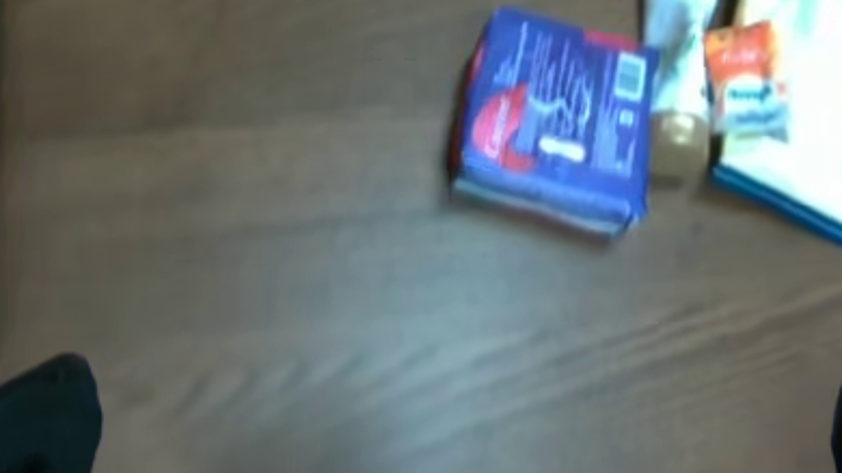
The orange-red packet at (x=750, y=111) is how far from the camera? 45.5 centimetres.
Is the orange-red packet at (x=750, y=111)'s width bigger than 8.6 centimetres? Nope.
